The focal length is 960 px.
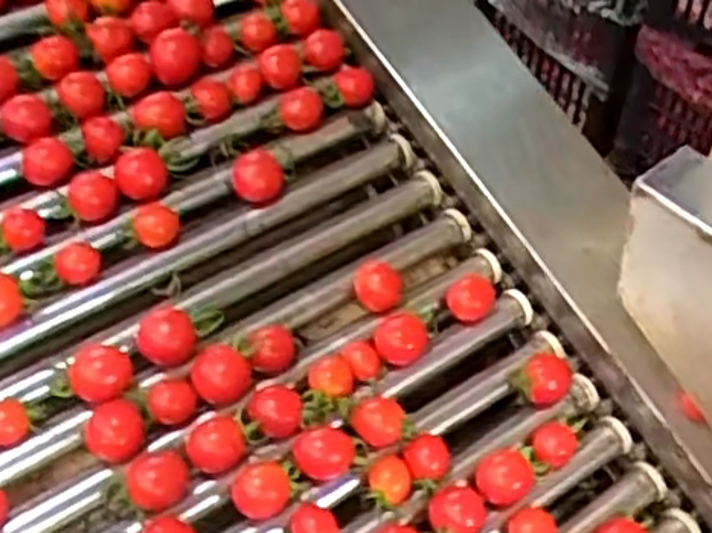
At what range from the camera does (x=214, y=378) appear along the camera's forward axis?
50.1cm

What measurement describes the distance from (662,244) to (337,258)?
7.35 inches

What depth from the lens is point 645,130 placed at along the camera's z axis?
1468 millimetres

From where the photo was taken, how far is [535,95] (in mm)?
639

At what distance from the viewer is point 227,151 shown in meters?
0.568

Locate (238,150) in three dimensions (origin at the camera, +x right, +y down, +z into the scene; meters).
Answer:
(-0.071, -0.070, 0.576)

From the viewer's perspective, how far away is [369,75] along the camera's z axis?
2.016ft

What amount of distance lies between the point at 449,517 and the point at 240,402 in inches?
4.89

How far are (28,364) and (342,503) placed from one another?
0.585 ft

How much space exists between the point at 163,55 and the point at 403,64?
167mm

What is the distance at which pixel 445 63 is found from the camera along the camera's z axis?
65.3cm

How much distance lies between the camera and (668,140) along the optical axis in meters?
1.488

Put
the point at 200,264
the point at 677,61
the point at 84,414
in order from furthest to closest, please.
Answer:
the point at 677,61
the point at 200,264
the point at 84,414

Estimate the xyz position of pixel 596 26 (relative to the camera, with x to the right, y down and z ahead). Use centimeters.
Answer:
(38.8, -38.8, 156.4)

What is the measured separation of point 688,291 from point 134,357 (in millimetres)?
287

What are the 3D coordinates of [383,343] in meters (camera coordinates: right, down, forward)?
(0.015, 0.043, 0.534)

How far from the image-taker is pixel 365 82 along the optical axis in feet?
2.007

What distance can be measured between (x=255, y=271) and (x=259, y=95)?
0.117 meters

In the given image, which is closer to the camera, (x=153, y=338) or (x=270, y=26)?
(x=153, y=338)

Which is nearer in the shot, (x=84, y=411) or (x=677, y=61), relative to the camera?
(x=84, y=411)

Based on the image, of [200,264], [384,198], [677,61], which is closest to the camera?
[200,264]

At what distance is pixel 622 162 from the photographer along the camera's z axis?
4.891 ft
